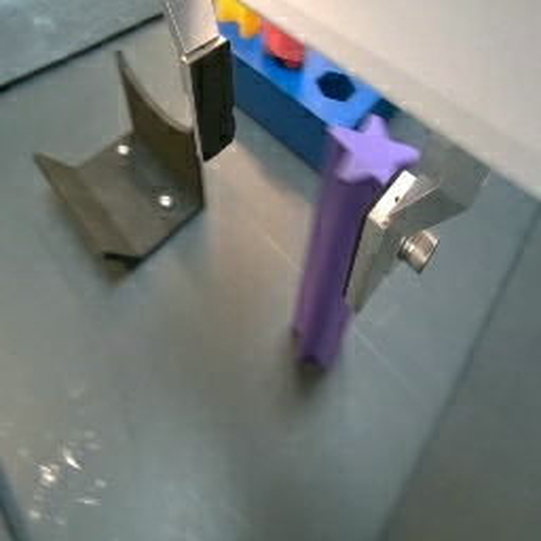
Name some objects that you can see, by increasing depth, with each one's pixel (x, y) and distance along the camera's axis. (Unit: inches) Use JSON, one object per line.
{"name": "purple star-shaped peg", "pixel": [358, 165], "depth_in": 6.0}
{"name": "black metal bracket", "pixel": [144, 187], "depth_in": 13.1}
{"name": "blue block with holes", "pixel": [299, 106], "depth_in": 13.4}
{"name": "red peg", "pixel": [288, 51], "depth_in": 13.7}

